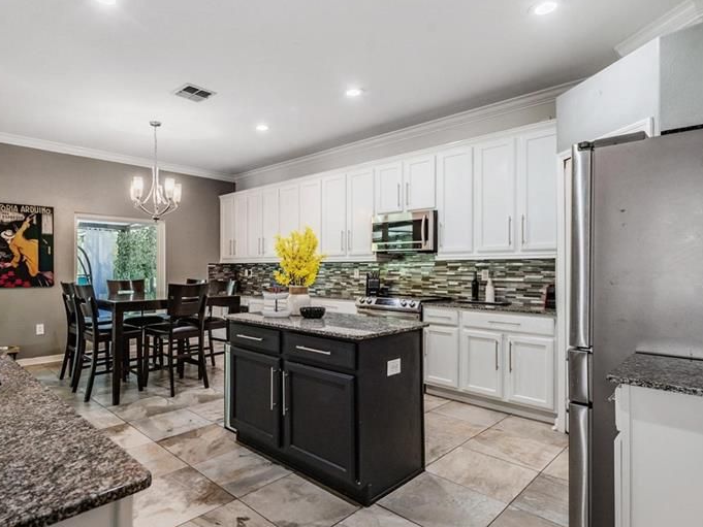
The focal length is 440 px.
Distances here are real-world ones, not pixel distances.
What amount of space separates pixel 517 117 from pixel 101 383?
472 centimetres

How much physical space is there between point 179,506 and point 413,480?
4.23ft

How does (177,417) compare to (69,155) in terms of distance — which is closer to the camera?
(177,417)

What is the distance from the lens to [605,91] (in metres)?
3.08

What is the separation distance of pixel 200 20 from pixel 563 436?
146 inches

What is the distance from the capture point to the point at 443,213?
4.41 metres

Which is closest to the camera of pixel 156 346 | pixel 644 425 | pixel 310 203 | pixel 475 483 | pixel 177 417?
pixel 644 425

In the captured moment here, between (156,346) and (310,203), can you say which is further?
(310,203)

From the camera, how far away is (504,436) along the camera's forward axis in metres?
3.33

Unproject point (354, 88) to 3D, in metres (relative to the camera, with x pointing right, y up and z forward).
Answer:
(0.00, 1.50, 3.79)

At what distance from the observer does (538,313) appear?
364 cm

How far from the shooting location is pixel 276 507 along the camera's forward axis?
218 centimetres

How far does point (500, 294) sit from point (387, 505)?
100 inches

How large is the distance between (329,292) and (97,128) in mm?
3355

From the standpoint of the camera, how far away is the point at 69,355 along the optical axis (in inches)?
162

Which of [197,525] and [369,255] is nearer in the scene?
[197,525]

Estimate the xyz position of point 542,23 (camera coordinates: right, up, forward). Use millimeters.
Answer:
(1156, 1499, 2929)

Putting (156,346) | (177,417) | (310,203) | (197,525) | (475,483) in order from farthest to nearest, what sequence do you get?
(310,203) > (156,346) > (177,417) > (475,483) > (197,525)

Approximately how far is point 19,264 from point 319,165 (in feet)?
12.5

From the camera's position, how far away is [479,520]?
2.22 meters

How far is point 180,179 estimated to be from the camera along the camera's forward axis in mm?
6174

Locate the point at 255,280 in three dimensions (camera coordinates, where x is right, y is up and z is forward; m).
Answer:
(-1.51, -0.25, 6.59)

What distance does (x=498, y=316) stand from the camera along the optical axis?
3.83m
